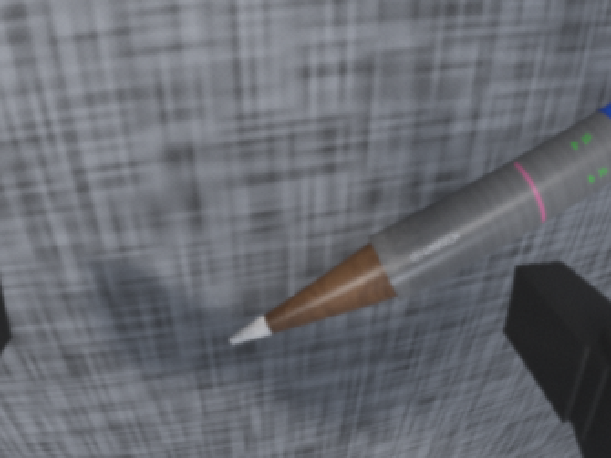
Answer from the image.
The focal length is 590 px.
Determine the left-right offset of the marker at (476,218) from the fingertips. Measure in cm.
5.2 centimetres to the right.
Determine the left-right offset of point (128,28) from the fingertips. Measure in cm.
2.5 centimetres to the left.
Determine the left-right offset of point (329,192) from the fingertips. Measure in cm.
1.7 centimetres to the right.
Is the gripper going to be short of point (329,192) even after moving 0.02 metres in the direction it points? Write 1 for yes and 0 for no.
1
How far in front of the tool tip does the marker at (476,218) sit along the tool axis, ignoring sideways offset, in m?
Approximately 0.035 metres.
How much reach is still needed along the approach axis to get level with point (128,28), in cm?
Approximately 2.1 centimetres.
